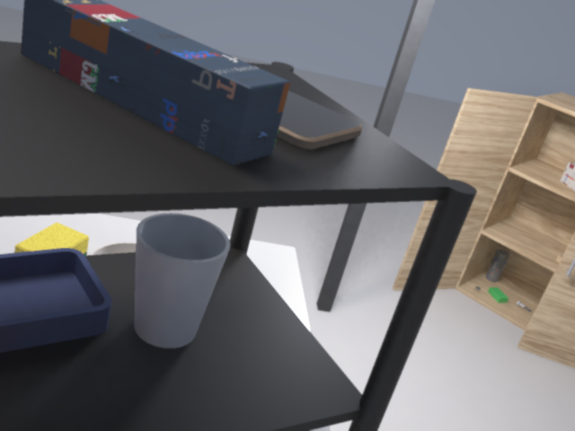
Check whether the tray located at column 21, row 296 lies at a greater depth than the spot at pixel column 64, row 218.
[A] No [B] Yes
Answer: A
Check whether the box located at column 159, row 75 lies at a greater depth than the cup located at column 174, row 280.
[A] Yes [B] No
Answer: B
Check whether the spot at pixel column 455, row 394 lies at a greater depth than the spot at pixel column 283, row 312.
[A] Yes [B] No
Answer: A
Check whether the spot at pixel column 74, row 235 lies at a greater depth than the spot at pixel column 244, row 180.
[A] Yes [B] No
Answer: A
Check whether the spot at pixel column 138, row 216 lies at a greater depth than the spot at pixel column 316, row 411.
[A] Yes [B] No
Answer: A
